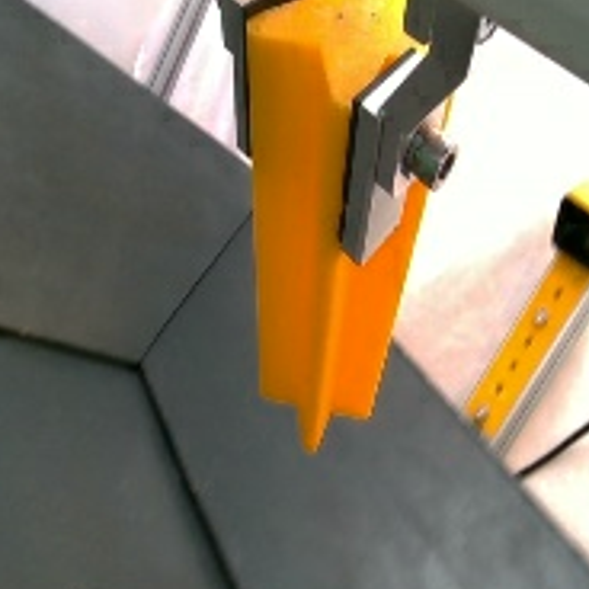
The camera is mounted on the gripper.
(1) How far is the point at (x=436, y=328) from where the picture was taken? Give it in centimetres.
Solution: The point at (x=436, y=328) sits about 52.6 cm away.
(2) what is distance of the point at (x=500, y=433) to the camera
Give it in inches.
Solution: I'd say 17.6 in.
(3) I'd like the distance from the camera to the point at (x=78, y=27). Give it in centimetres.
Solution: Around 90.2 cm.
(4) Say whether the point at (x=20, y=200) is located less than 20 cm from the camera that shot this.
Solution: No
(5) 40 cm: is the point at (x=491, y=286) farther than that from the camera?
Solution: Yes
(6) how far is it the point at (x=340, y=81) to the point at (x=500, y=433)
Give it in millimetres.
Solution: I get 393 mm.
